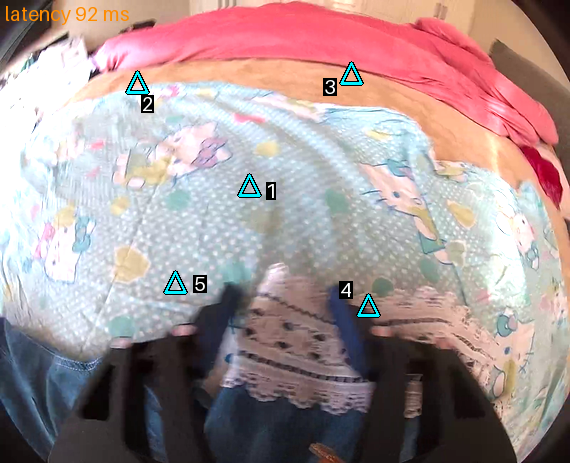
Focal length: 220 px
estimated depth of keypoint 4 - 0.11 m
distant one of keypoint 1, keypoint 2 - keypoint 2
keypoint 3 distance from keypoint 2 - 0.45 m
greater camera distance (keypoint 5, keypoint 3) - keypoint 3
